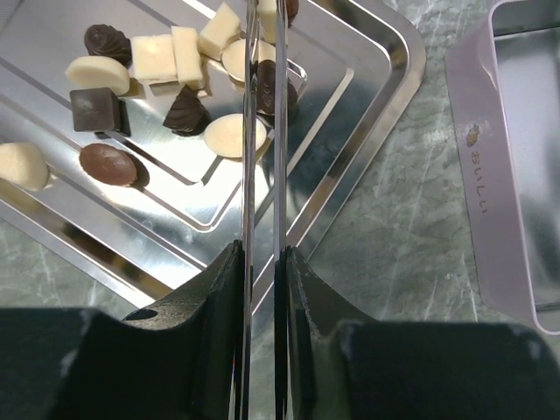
**quick q: the tiny brown emblem seen at (473,136) under 10 cm from the cam?**
no

**which one closer to camera, the spot at (291,263) or the tin seen at (494,237)?**
the spot at (291,263)

**Camera-to-spot at (197,166) range?**
About 23.7 cm.

**Distance of the spot at (348,272) from camera < 10 cm?**
no

**i need the depth for the spot at (540,193)**
Estimated at 23.7 cm.

**Looking at this photo, is the spot at (309,272) farther from the camera than the spot at (342,293)?**
no

**How far away from the viewer does the spot at (48,275) sit?**
23.7 cm.

**Q: distance between the spot at (309,272) and the spot at (348,272)?**
Best guess: 13.5 cm.

